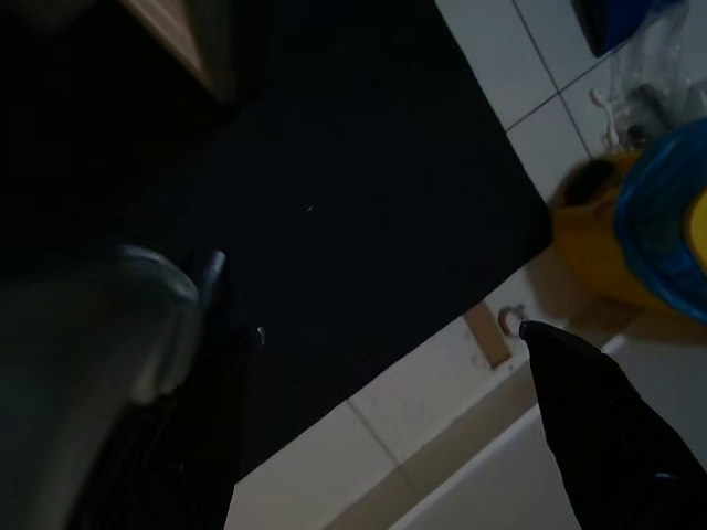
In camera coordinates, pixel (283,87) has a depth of 59.4 centimeters.
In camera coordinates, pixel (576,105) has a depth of 71.6 centimeters.
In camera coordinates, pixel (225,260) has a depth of 59.2 centimeters.
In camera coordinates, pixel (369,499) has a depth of 67.1 centimeters.
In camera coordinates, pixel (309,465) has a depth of 67.5 centimeters.
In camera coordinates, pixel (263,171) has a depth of 59.6 centimeters.
